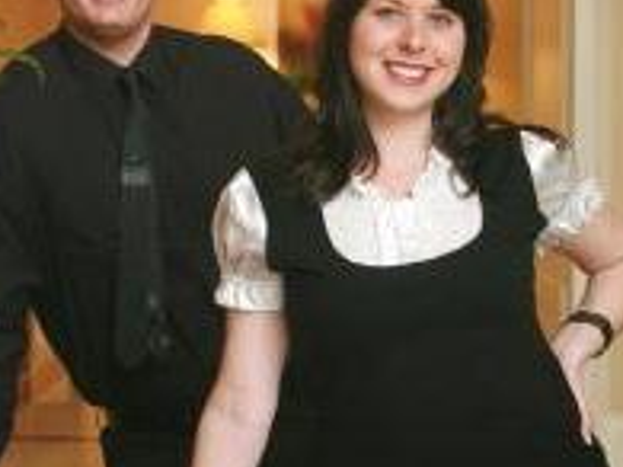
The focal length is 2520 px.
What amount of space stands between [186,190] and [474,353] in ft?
2.84

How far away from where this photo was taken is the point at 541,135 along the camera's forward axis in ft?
9.16

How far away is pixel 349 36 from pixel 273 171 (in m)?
0.16

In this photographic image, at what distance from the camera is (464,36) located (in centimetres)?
268

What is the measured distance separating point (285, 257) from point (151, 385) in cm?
79

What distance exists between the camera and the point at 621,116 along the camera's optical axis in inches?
284

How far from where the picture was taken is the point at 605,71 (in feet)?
23.5

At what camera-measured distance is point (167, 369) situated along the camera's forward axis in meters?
3.36

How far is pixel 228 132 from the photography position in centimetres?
344

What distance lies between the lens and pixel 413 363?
2.60 m

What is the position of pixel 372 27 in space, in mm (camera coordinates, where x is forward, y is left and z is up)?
(2639, -63, 215)

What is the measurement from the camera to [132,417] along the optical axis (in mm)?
3401

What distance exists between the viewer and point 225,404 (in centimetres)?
267

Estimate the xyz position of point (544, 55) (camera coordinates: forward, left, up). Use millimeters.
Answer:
(7328, -669, 511)

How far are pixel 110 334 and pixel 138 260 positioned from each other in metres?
0.12

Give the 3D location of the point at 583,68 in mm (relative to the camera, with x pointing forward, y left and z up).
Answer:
(6979, -741, 451)

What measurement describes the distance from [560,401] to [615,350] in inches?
180

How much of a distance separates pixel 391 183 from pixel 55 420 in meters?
6.27
